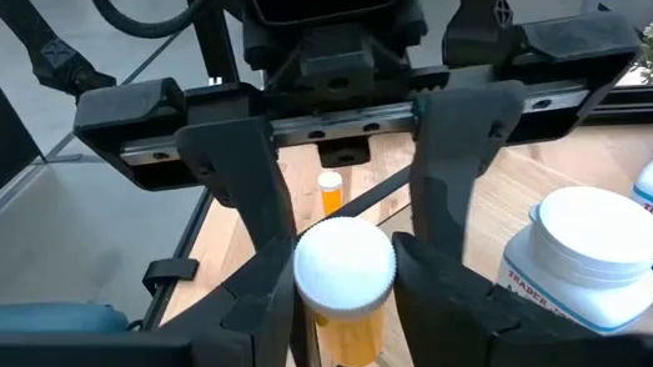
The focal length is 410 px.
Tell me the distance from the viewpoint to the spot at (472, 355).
Approximately 6 centimeters.
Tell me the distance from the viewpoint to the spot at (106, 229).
Approximately 173 centimeters.
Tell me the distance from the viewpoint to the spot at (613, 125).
Approximately 57 centimeters.
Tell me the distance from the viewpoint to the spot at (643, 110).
Approximately 56 centimeters.
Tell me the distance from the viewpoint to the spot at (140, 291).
Approximately 146 centimeters.
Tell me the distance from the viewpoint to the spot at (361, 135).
Approximately 15 centimeters.
